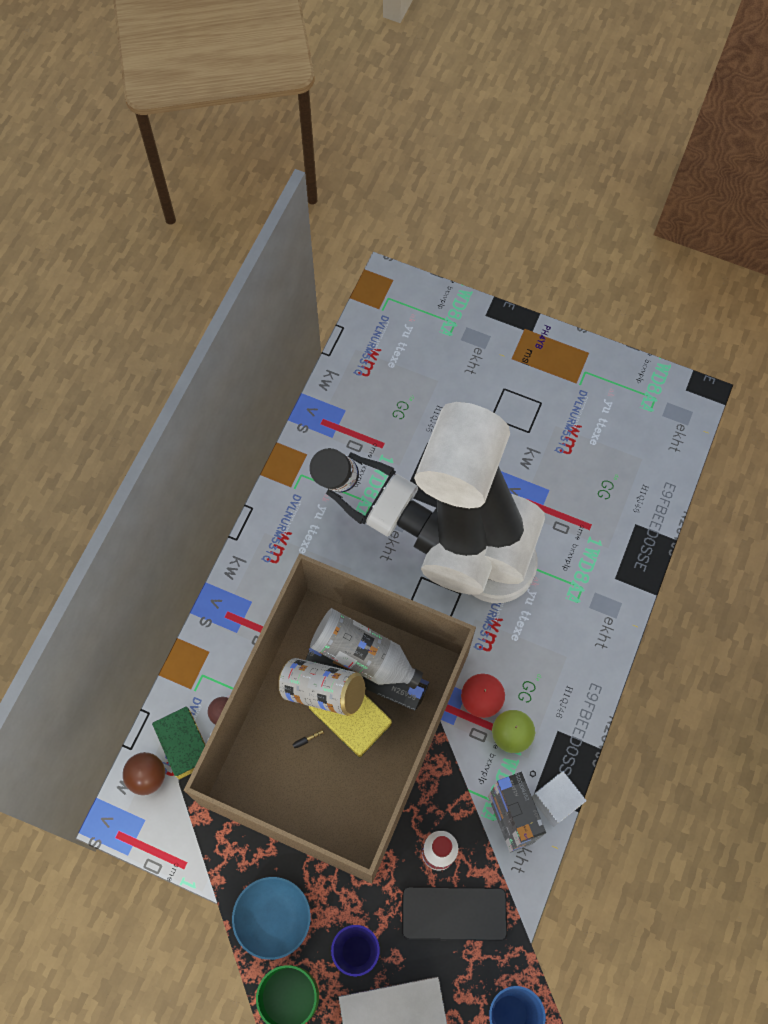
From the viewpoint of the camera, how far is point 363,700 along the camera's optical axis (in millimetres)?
1839

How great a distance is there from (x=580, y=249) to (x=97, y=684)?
1.74 m

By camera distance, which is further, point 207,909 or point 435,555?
point 207,909

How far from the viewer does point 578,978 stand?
2.47 meters

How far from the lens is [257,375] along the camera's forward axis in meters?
2.35

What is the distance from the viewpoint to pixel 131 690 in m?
2.35

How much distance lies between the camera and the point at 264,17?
9.198 feet

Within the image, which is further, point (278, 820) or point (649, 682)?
point (649, 682)

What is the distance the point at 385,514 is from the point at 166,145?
1.78m

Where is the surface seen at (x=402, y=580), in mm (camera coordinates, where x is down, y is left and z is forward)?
(117, -32, 2027)

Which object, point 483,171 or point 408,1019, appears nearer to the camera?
point 408,1019

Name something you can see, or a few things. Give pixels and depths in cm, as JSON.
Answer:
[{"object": "bottle", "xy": [334, 470], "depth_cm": 179.8}, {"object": "box", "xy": [516, 812], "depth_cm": 172.5}]

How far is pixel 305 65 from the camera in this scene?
2.75 meters

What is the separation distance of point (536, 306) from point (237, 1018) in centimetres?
182.5

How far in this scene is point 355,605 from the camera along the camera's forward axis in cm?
197.6

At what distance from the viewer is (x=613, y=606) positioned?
2.01 metres

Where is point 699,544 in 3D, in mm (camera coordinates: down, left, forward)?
(77, -751, 2820)

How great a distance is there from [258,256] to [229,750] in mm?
850
